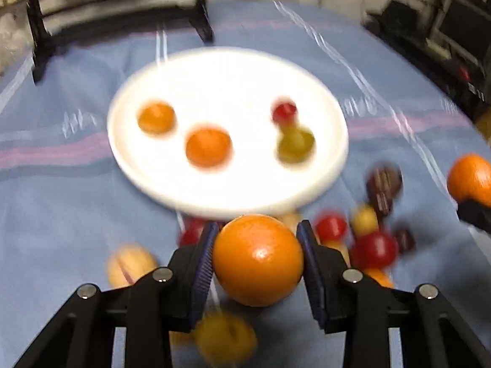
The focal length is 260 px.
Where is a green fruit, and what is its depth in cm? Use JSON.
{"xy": [295, 144], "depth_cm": 23.4}
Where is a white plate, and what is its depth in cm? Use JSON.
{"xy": [155, 184], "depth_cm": 20.0}
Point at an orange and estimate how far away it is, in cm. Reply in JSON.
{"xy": [473, 180], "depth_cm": 12.8}
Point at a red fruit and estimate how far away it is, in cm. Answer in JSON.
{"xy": [284, 111], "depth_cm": 27.5}
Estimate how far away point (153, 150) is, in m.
0.25
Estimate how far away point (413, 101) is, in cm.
37.5
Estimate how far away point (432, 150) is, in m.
0.30
